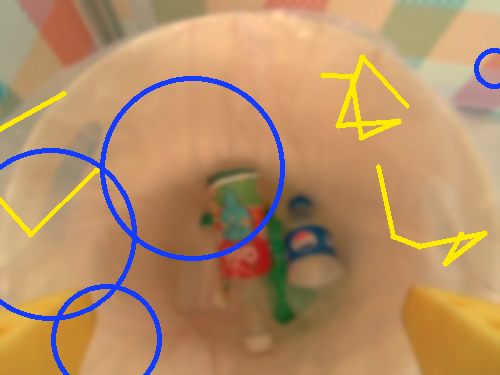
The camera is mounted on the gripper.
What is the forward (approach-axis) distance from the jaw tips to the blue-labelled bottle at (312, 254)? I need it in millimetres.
Approximately 183 mm
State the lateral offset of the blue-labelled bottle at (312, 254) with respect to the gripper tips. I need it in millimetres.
Right 68 mm
